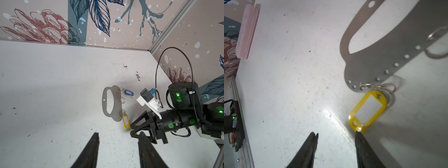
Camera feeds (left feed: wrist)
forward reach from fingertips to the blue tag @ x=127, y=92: 0.317 meters
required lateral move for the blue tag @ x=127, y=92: right
